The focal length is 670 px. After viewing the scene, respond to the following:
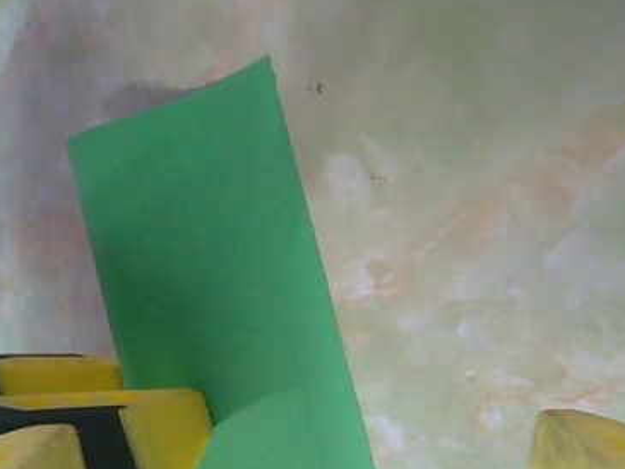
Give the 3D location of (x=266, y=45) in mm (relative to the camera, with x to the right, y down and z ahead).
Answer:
(-13, -53, 182)

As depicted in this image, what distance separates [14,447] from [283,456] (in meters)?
0.134

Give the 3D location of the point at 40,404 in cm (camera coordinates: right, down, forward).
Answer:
(-7.2, 4.5, 17.7)

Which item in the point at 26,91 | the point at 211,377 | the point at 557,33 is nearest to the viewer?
the point at 557,33

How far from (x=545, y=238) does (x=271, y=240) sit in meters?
0.084

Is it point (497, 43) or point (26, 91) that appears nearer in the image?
point (497, 43)

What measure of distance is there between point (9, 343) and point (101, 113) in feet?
0.593

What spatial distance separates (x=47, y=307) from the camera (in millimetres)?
323

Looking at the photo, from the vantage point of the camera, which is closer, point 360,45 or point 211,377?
point 360,45

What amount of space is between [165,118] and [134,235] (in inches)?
1.88

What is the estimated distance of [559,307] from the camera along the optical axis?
0.137m

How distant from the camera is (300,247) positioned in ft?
0.614

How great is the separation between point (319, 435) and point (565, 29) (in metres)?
0.129

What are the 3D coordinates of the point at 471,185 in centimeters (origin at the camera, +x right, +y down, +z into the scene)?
(3.5, -1.1, 14.6)

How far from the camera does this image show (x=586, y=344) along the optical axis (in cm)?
13.5

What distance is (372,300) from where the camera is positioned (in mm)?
173

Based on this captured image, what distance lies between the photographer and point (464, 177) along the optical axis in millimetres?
146

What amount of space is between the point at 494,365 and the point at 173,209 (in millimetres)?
121

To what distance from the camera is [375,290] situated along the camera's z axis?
0.171 m

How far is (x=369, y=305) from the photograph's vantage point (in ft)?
0.570

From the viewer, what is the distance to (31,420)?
0.167 metres

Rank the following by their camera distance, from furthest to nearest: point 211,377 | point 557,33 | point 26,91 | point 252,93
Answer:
point 26,91 > point 211,377 > point 252,93 > point 557,33
